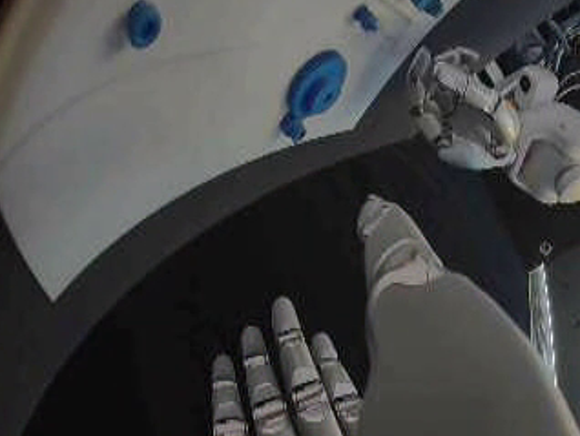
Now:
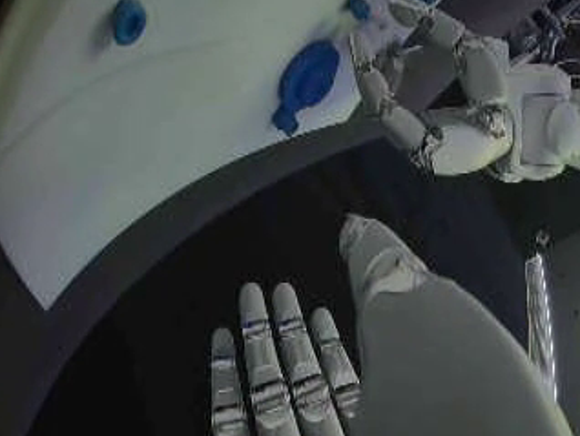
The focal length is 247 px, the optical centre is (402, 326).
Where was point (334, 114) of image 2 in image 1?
[341, 122]
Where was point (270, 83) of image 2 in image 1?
[280, 90]
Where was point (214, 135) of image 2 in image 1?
[224, 139]
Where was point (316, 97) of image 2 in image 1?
[323, 105]
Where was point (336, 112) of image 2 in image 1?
[343, 120]
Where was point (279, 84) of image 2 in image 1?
[288, 92]
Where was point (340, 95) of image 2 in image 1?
[347, 104]
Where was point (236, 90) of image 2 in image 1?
[246, 95]
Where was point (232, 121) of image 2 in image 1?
[242, 125]
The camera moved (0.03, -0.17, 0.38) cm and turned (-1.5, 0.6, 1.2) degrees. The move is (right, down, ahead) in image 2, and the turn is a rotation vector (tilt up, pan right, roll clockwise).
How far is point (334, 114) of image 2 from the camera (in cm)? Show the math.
Same point in image 1: (341, 122)
Lens distortion: too large to triangulate
Depth by eye ≈ 27.3 cm
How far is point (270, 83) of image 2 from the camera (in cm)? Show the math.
Same point in image 1: (280, 90)
Lens distortion: too large to triangulate
Depth by eye ≈ 14.3 cm
